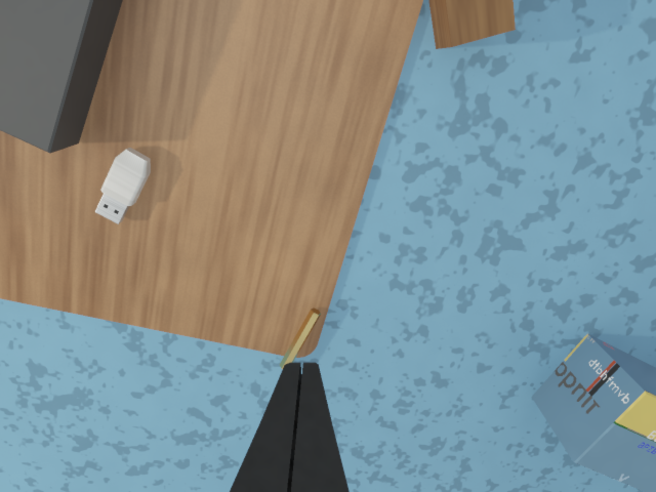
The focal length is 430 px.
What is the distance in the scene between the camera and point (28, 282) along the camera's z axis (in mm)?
229

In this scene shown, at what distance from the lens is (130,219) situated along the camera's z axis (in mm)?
217

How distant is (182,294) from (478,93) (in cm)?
18.0

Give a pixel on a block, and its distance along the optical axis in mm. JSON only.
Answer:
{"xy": [469, 21], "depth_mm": 166}

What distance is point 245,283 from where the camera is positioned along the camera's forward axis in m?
0.23

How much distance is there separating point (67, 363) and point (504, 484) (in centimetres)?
29.6

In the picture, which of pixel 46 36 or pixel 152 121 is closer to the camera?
pixel 46 36

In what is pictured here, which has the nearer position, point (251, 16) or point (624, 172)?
point (251, 16)

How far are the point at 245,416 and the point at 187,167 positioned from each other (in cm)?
15.9

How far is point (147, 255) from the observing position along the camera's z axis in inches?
8.83

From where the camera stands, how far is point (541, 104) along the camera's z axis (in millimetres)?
202

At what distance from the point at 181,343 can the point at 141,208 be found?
0.272 feet

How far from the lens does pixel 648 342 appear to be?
257 millimetres

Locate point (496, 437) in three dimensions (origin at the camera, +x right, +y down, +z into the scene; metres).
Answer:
(0.111, 0.125, 0.283)

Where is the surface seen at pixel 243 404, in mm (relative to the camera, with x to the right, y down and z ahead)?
(-52, 98, 267)

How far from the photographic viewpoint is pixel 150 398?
0.865ft

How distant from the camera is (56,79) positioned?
6.59 inches

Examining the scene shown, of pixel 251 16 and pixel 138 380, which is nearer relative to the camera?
pixel 251 16

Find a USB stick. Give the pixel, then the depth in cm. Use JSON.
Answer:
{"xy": [123, 185], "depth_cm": 20.1}
